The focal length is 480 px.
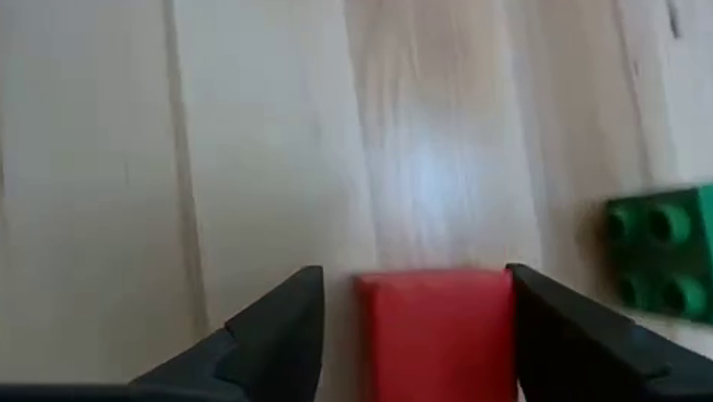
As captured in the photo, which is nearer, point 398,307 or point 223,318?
point 398,307

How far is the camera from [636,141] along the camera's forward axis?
5.11 inches

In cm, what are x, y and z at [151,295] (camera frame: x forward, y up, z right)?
(11.6, -2.3, -4.9)

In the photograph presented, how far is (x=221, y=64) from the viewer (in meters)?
0.122

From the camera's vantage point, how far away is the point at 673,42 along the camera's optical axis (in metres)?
0.133

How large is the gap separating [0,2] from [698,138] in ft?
0.609

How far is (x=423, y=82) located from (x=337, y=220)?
42 mm

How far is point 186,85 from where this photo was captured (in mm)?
121

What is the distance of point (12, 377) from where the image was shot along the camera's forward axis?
0.367 feet

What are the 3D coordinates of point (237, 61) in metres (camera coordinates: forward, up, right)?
(0.122, 0.035, -0.030)

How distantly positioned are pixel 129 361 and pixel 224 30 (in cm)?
8.4

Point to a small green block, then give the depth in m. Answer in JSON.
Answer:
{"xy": [710, 251], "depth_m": 0.096}

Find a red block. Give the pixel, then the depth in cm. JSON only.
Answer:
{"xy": [438, 359], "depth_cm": 8.9}

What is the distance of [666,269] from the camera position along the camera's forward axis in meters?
0.106

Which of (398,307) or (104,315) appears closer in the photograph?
(398,307)

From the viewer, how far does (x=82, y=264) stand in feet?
0.378

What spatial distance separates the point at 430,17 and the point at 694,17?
0.252ft

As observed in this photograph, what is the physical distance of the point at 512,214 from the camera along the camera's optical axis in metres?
0.125
